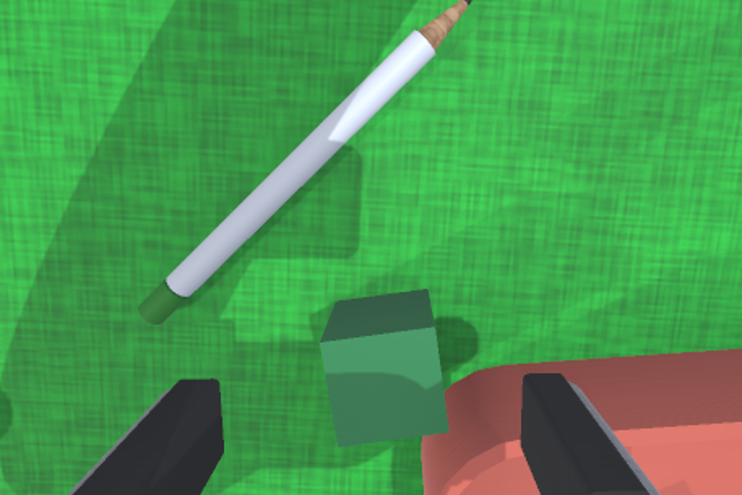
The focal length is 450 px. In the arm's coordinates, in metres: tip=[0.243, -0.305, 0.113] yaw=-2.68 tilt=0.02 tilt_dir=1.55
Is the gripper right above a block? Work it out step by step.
Block: at (383, 369)
Where the gripper would land: (377, 363)
Error right in the picture ≈ 0.002 m
Error up in the picture ≈ -0.001 m
Picture right, in the arm's axes = (cos(yaw), sin(yaw)) = (cos(-2.68), sin(-2.68)) = (-0.895, -0.445)
Picture up, in the arm's axes = (-sin(yaw), cos(yaw)) = (0.445, -0.895)
Move = error right × picture right + error up × picture up = 0.002 × (-0.895, -0.445) + (-0.001) × (0.445, -0.895) = (-0.002, 0.000) m
New position = tip + move = (0.243, -0.305) + (-0.002, 0.000) = (0.241, -0.305) m
Length of the move = √((-0.002)² + 0.000²) = 0.002 m
Lined up (within 0.02 m)? 0.002 < 0.02, so yes
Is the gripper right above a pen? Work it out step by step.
Pen: at (301, 164)
Where the gripper would land: (377, 363)
Error right in the picture ≈ -0.022 m
Error up in the picture ≈ 0.051 m
Picture right, in the arm's axes = (cos(yaw), sin(yaw)) = (cos(-2.68), sin(-2.68)) = (-0.895, -0.445)
Picture up, in the arm's axes = (-sin(yaw), cos(yaw)) = (0.445, -0.895)
Move = error right × picture right + error up × picture up = -0.022 × (-0.895, -0.445) + 0.051 × (0.445, -0.895) = (0.042, -0.036) m
New position = tip + move = (0.243, -0.305) + (0.042, -0.036) = (0.285, -0.341) m
Length of the move = √(0.042² + (-0.036)²) = 0.055 m
Lined up (within 0.02 m)? 0.055 ≥ 0.02, so no
